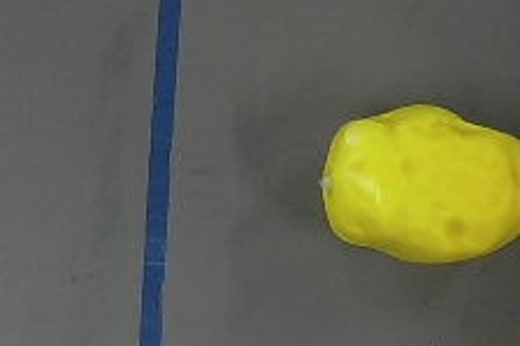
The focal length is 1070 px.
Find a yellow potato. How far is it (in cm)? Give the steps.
Position in the image: (423, 186)
Edge pixels: (407, 258), (452, 114)
Size in the image = sqrt((452 - 407)**2 + (258 - 114)**2) = 151 px
Real size ~ 6.2 cm
Depth = focal length * real size / size in the image = 1070 * 6.2 / 151 = 43.9 cm
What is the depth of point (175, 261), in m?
0.490
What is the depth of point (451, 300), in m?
0.492
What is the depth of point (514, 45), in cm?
48.6
